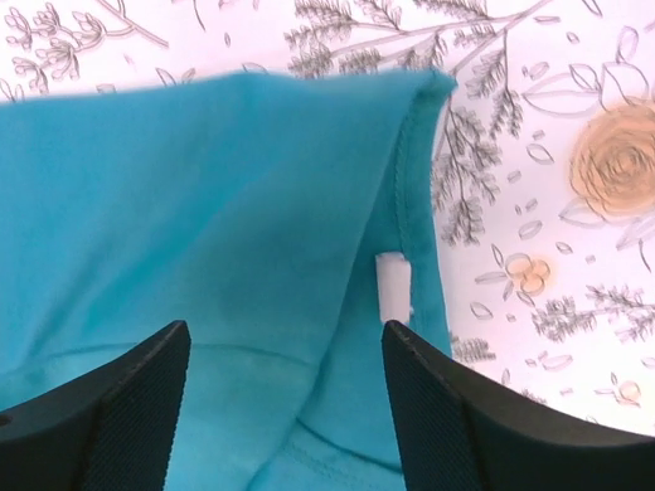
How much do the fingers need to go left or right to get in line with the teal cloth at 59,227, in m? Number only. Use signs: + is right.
-0.087
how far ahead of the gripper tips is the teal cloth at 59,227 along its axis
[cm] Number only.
5.2
